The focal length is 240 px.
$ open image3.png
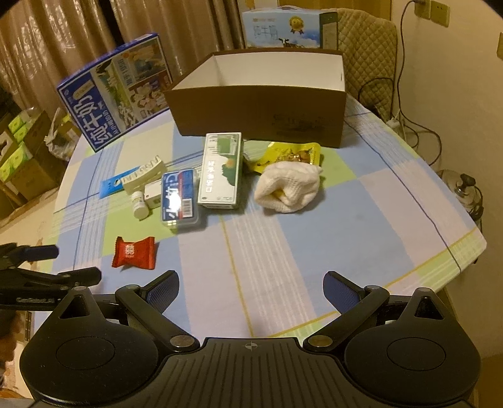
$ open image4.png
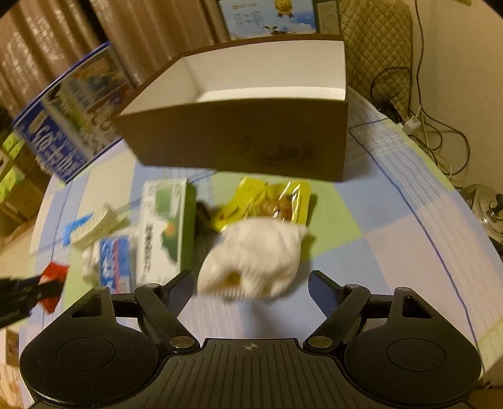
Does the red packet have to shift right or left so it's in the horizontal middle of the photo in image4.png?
right
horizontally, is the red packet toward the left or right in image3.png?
left
